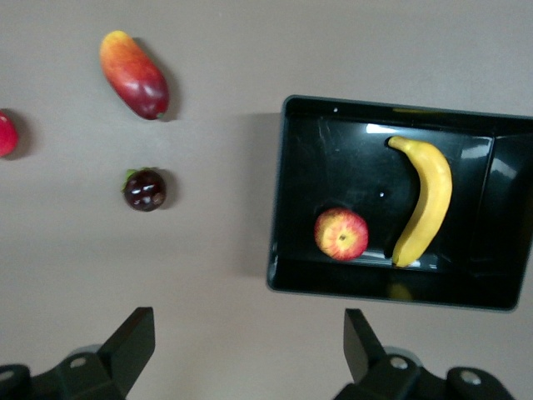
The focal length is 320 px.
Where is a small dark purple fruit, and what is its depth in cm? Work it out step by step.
Position in the image: (145, 187)
Opposite edges: (141, 169), (147, 211)
Size in pixels = sqrt((147 - 141)^2 + (211 - 169)^2) = 42 px
Actual size: about 5.9 cm
Distance = focal length * actual size / size in pixels = 320 * 5.9 / 42 = 45.0 cm
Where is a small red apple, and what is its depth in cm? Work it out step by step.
Position in the image: (341, 229)
Opposite edges: (314, 234), (367, 234)
Size in pixels = 367 - 314 = 53 px
Actual size: about 7.1 cm
Distance = focal length * actual size / size in pixels = 320 * 7.1 / 53 = 42.9 cm
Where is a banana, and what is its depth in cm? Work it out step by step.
Position in the image: (431, 166)
Opposite edges: (418, 141), (423, 251)
Size in pixels = sqrt((423 - 418)^2 + (251 - 141)^2) = 110 px
Actual size: about 15.7 cm
Distance = focal length * actual size / size in pixels = 320 * 15.7 / 110 = 45.7 cm
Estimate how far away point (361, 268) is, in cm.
49.7
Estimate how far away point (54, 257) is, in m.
0.520
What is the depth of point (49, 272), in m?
0.526
